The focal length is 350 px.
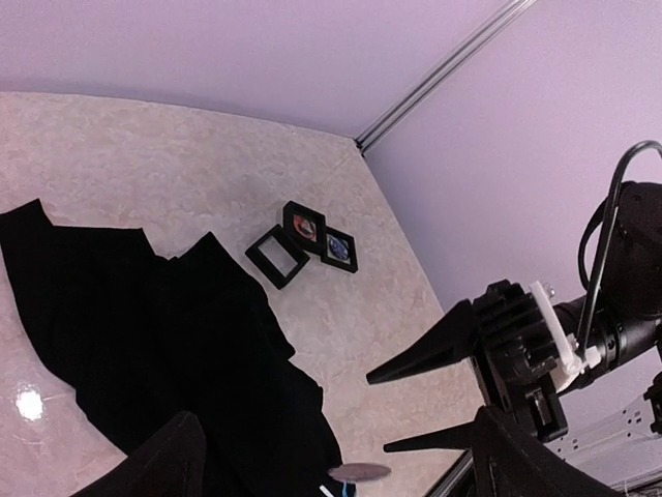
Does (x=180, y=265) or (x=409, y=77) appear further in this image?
(x=409, y=77)

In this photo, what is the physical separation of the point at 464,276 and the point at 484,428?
27.92 inches

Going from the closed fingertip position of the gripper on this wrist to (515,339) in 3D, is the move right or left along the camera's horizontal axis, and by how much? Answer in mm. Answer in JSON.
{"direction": "right", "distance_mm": 95}

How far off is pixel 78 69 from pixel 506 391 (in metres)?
0.602

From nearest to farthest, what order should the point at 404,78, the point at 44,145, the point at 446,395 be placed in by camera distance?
the point at 44,145
the point at 446,395
the point at 404,78

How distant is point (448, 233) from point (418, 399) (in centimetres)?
38.2

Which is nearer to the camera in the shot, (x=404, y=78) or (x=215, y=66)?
(x=215, y=66)

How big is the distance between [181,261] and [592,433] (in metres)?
0.596

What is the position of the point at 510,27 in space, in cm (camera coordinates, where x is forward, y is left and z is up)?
(62.6, -39.3, 47.5)

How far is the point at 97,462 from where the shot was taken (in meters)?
0.237

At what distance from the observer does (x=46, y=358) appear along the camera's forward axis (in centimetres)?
24.7

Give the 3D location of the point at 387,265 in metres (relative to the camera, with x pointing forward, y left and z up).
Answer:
(0.673, -0.107, -0.038)

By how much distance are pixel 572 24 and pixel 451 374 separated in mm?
751

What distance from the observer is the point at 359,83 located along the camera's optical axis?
0.699 meters

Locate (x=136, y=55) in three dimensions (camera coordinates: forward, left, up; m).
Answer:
(0.423, 0.281, 0.274)

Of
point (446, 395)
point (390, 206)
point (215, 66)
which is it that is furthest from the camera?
point (390, 206)

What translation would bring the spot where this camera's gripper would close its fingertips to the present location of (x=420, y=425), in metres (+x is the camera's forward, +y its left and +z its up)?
(0.420, -0.141, -0.230)

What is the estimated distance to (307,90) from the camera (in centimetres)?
66.0

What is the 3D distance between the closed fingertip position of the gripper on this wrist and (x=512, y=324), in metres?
0.125

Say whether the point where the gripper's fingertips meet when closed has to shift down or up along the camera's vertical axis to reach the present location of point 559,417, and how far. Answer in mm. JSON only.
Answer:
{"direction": "down", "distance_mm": 40}

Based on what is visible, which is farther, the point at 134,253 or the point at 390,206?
the point at 390,206

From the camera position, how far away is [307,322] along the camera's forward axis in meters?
0.485

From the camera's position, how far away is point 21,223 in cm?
28.5

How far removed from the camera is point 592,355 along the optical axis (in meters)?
0.168

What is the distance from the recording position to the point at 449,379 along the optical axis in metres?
0.615

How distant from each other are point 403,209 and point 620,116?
1.753ft

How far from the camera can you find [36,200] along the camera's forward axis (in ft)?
1.010
